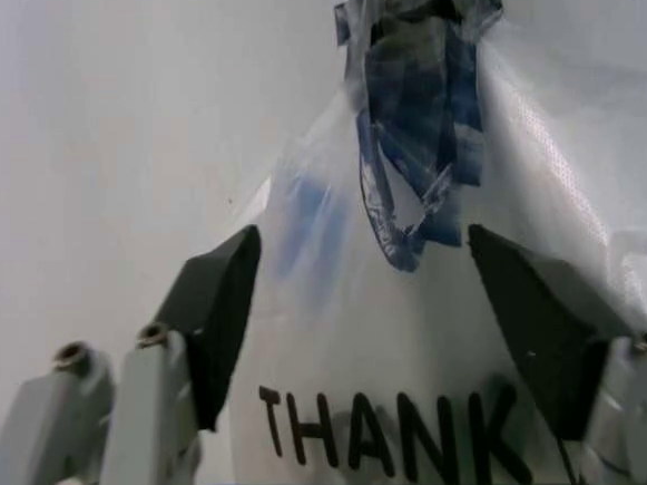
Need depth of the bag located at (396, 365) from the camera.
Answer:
15.9cm.
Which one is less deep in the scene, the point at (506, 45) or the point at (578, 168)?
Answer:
The point at (578, 168).
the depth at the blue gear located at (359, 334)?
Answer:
Not in the image.
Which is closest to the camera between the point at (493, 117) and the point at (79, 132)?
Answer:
The point at (493, 117).
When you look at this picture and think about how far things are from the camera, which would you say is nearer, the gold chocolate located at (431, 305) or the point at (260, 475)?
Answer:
No gold chocolate in view.
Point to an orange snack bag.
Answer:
Not visible.
